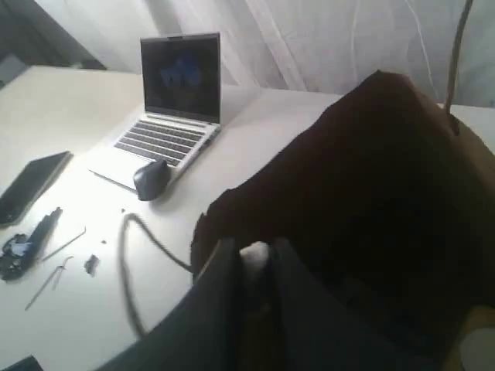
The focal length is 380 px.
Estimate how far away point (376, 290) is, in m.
0.403
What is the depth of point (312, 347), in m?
0.064
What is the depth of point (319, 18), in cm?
82.2
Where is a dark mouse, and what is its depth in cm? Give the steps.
Position in the image: (151, 178)
Endpoints: (135, 189), (171, 171)
Span in the image = √((171 - 135)² + (189 - 171)²) = 40 px
Actual span ≈ 7.9 cm
Depth = focal length × actual span / span in the image = 380 × 7.9 / 40 = 75.0 cm
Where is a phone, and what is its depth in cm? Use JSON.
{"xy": [31, 182], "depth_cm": 99.7}
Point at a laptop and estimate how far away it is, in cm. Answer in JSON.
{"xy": [174, 101], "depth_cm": 91.4}
